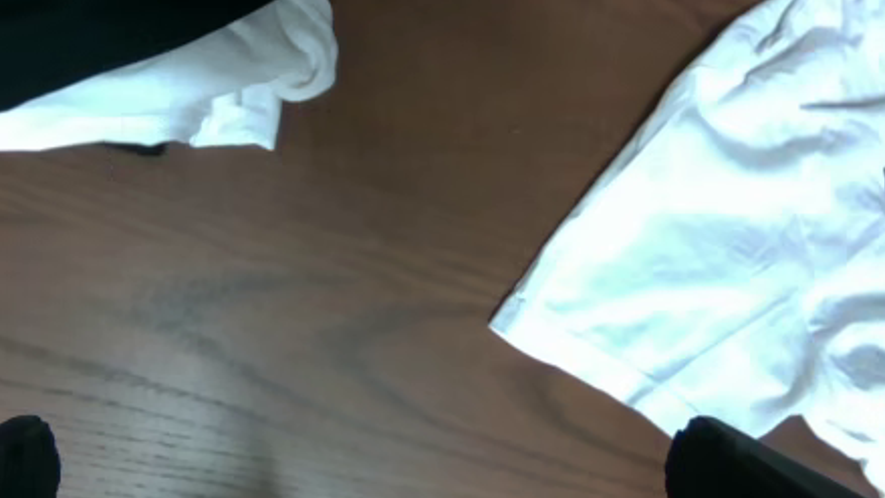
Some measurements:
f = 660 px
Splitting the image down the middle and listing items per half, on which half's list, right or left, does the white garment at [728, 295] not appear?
left
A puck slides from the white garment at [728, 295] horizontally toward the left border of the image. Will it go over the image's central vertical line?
yes
